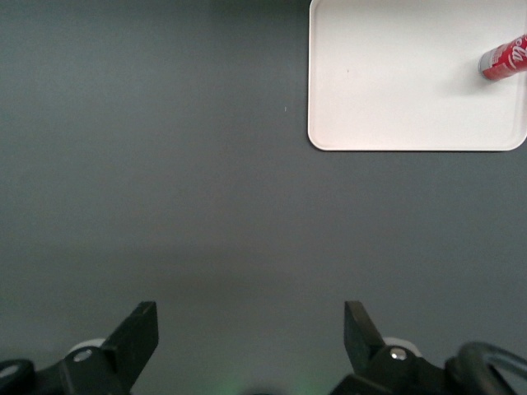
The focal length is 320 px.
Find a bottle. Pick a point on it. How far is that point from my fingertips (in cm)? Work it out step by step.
Where the fingertips would meet: at (247, 306), depth: about 15.5 cm
Bottle: at (504, 59), depth: about 47.0 cm
Ahead = object depth - fingertip depth = 47.0 - 15.5 = 31.5 cm
Right of the fingertips: about 36.4 cm
Down from the fingertips: about -26.1 cm
Straight-line distance = sqrt(ahead^2 + right^2 + down^2) = sqrt(31.5^2 + 36.4^2 + (-26.1)^2) = 54.8 cm
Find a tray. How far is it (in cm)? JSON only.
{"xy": [396, 90], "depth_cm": 53.4}
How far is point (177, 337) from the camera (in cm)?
62.4
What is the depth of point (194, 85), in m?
0.546
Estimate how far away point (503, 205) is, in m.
0.563
